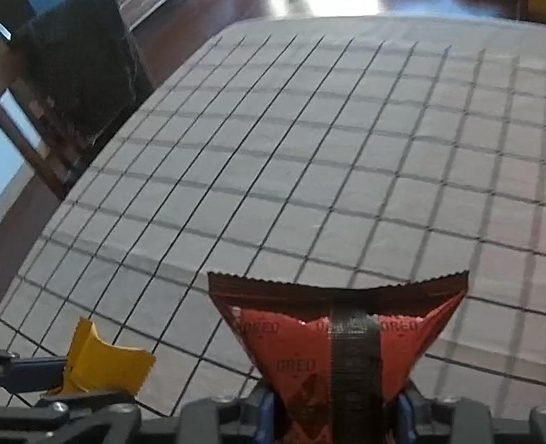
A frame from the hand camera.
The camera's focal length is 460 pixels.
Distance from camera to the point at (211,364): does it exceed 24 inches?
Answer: no
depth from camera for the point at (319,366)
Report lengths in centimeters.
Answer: Roughly 10.9 centimeters from the viewpoint.
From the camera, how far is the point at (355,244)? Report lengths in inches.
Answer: Around 12.8 inches.
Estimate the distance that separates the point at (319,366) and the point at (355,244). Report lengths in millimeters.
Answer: About 221 millimeters, straight-line.
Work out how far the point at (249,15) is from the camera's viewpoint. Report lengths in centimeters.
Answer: I'd say 253.8 centimeters.
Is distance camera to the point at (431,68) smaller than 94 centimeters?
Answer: yes
